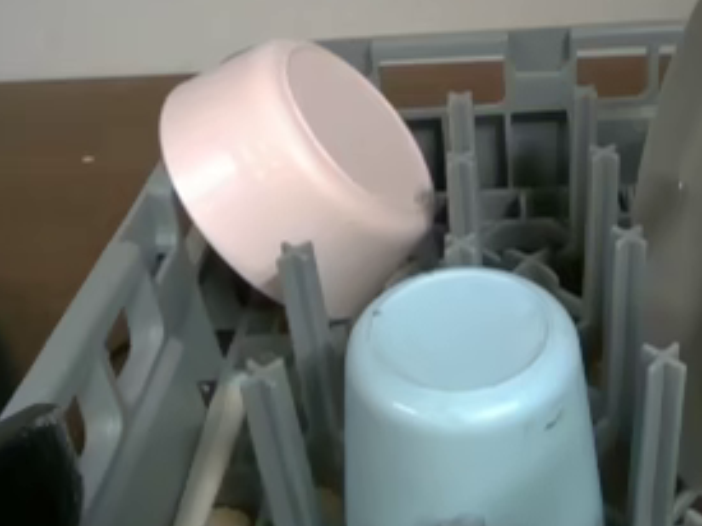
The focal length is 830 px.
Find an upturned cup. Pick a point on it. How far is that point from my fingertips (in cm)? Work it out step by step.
Where the fingertips would meet: pixel (465, 454), depth ≈ 9.5 cm
Upturned cup: pixel (463, 394), depth ≈ 18.8 cm
Ahead = object depth - fingertip depth = 18.8 - 9.5 = 9.3 cm
Right of the fingertips ≈ -0.1 cm
Down from the fingertips ≈ 2.1 cm
Straight-line distance = sqrt(ahead^2 + right^2 + down^2) = sqrt(9.3^2 + (-0.1)^2 + 2.1^2) = 9.5 cm
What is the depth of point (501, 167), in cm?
43.7
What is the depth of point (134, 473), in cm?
24.5
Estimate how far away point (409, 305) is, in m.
0.21
